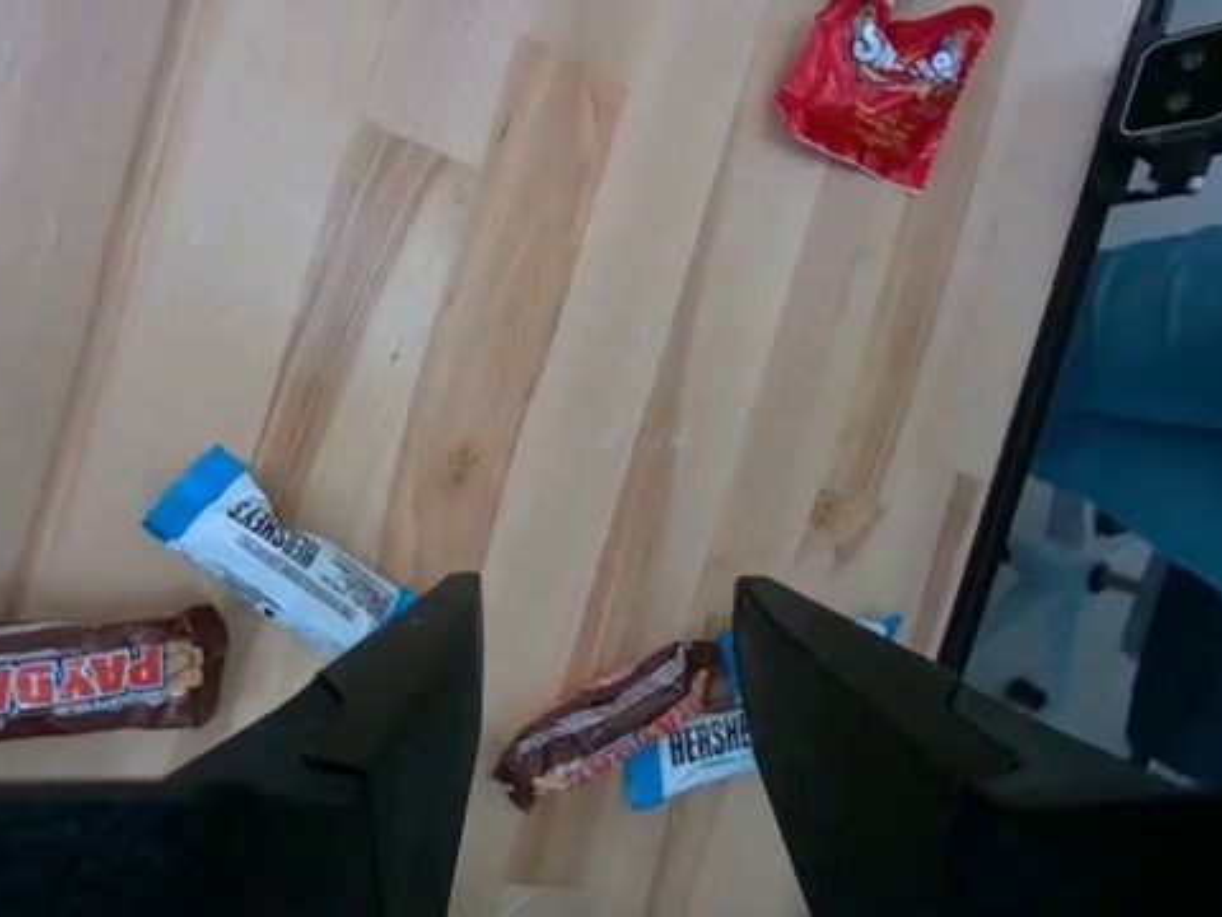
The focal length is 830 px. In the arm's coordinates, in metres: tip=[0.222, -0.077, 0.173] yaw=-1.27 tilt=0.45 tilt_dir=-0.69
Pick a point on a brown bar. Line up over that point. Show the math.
Brown bar: pixel (29, 668)
Where the gripper would land: (367, 468)
Error right in the picture ≈ -0.099 m
Error up in the picture ≈ -0.050 m
Picture right, in the arm's axes = (cos(yaw), sin(yaw)) = (cos(-1.27), sin(-1.27)) = (0.296, -0.955)
Picture up, in the arm's axes = (-sin(yaw), cos(yaw)) = (0.955, 0.296)
Move = error right × picture right + error up × picture up = -0.099 × (0.296, -0.955) + (-0.050) × (0.955, 0.296) = (-0.077, 0.080) m
New position = tip + move = (0.222, -0.077) + (-0.077, 0.080) = (0.145, 0.003) m
Distance to move = √((-0.077)² + 0.080²) = 0.111 m
Lined up already (within 0.02 m)? 0.111 ≥ 0.02, so no
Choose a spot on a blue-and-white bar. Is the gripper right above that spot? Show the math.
Blue-and-white bar: pixel (266, 541)
Where the gripper would land: (367, 468)
Error right in the picture ≈ -0.035 m
Error up in the picture ≈ -0.018 m
Picture right, in the arm's axes = (cos(yaw), sin(yaw)) = (cos(-1.27), sin(-1.27)) = (0.296, -0.955)
Picture up, in the arm's axes = (-sin(yaw), cos(yaw)) = (0.955, 0.296)
Move = error right × picture right + error up × picture up = -0.035 × (0.296, -0.955) + (-0.018) × (0.955, 0.296) = (-0.028, 0.028) m
New position = tip + move = (0.222, -0.077) + (-0.028, 0.028) = (0.194, -0.049) m
Distance to move = √((-0.028)² + 0.028²) = 0.040 m
Lined up (within 0.02 m)? 0.040 ≥ 0.02, so no
